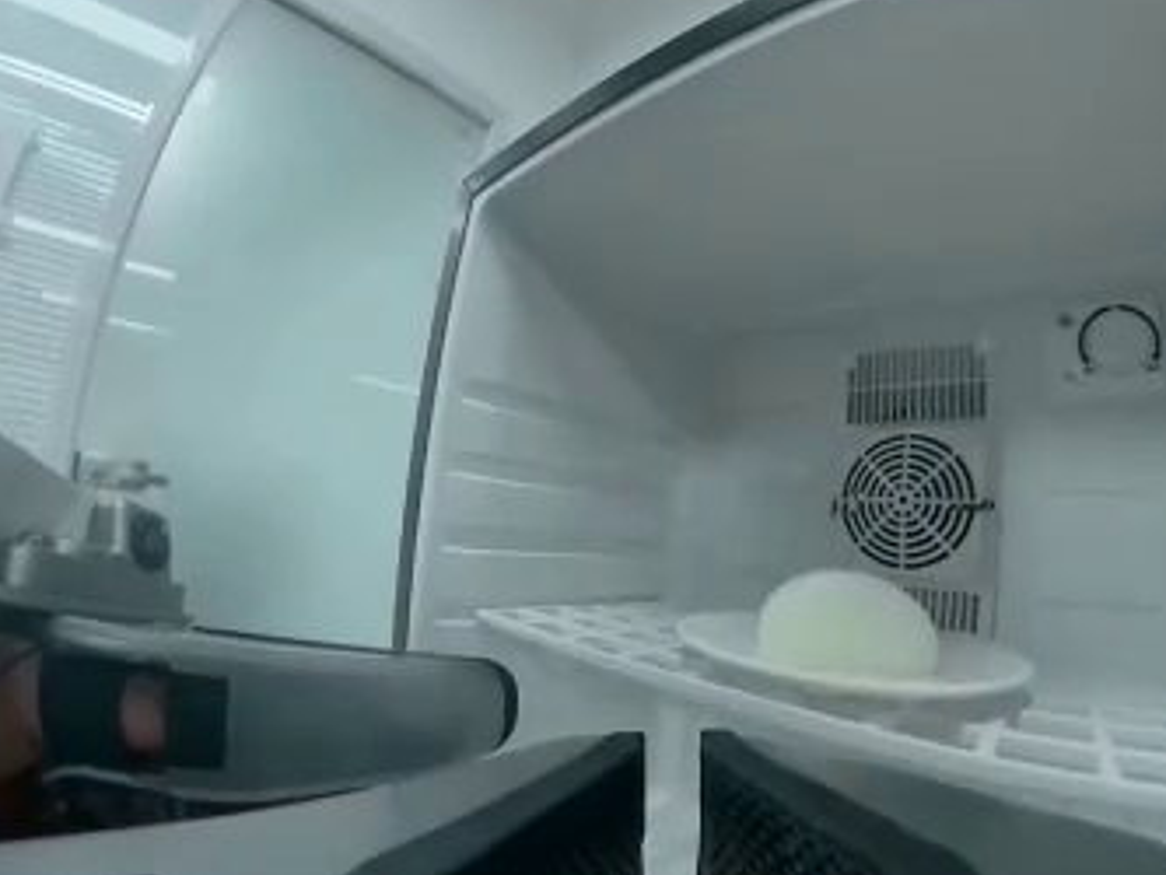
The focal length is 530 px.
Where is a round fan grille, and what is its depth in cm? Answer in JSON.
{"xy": [908, 505], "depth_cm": 29.5}
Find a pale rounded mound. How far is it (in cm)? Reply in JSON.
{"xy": [849, 617], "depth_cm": 19.3}
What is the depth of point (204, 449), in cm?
100.6
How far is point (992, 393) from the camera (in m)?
0.277
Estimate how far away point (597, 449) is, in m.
0.343
